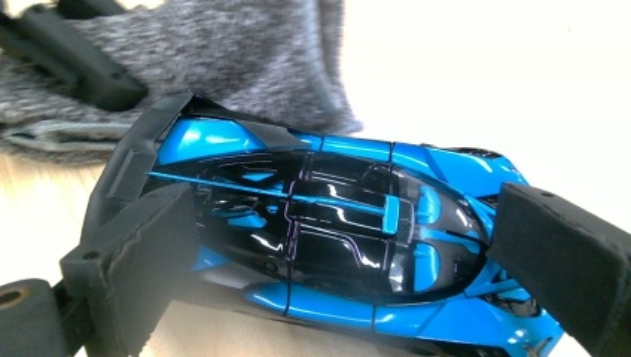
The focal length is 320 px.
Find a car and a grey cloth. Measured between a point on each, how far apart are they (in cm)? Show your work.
Car: at (344, 220), depth ≈ 9.0 cm
Grey cloth: at (249, 52), depth ≈ 11.2 cm
Offset across the image ≈ 6.3 cm
Depth offset = 11.2 - 9.0 = 2.2 cm
Distance = √(offset across the image² + depth offset²) = √(6.3² + 2.2²) = 6.7 cm
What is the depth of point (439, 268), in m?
0.094
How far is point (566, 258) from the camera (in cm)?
6.4
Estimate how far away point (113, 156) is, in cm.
10.5
